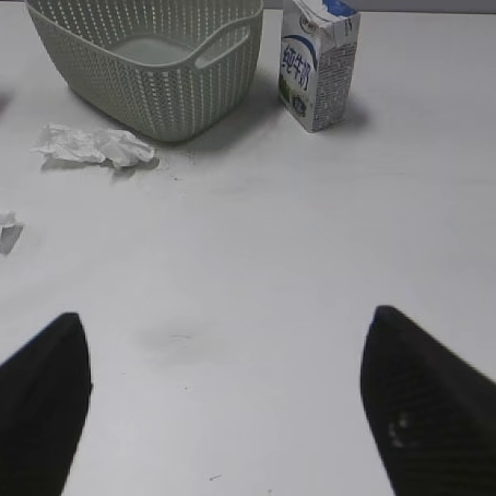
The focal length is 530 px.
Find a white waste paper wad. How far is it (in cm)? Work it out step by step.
Pixel: (61, 142)
Endpoints: (39, 137), (154, 155)
Apparent span = √((154 − 39)² + (155 − 137)²) = 116 px
Real span ≈ 10.2 cm
Depth = focal length × real span / apparent span = 530 × 10.2 / 116 = 46.6 cm
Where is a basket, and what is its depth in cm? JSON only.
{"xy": [166, 66], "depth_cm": 41.1}
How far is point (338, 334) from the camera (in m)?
0.36
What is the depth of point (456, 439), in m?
0.08
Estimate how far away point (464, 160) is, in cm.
45.7
